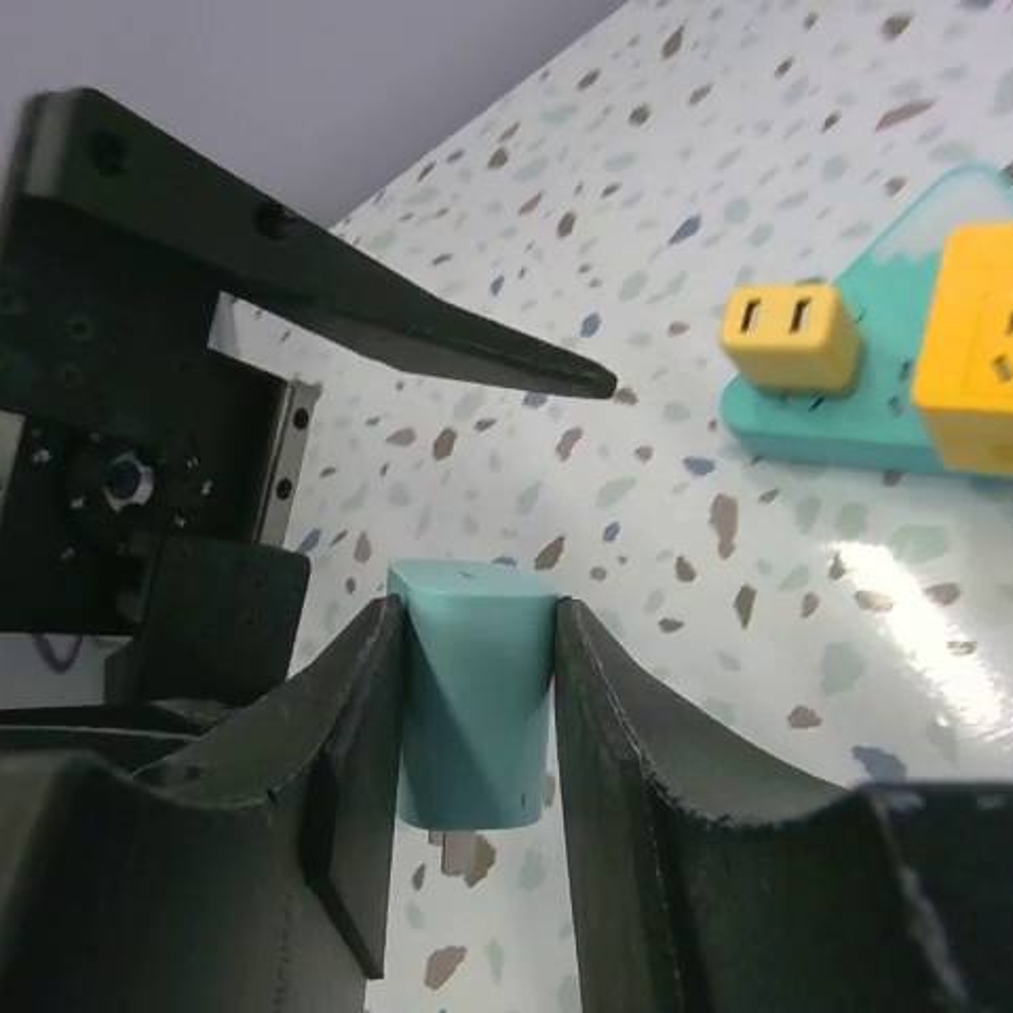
1. How wide is the yellow cube socket at (792, 336) where the fingers would close on it (m)? Number only.
0.049
2. How far does the yellow cube socket at (792, 336) lie from the point of view of this shot (m)? Number only.
0.283
